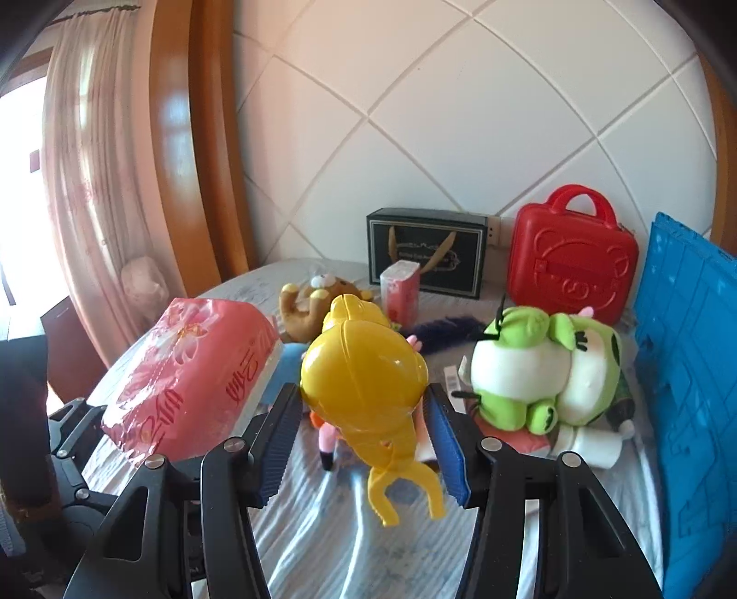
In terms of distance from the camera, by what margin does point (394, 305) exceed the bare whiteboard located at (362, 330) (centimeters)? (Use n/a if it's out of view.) n/a
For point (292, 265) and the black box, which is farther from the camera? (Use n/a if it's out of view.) point (292, 265)
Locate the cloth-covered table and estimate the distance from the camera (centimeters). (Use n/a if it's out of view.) (322, 515), 26.4 centimeters
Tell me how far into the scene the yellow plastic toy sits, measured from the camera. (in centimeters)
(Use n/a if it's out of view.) 10.6 centimeters
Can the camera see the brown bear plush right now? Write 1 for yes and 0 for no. 1
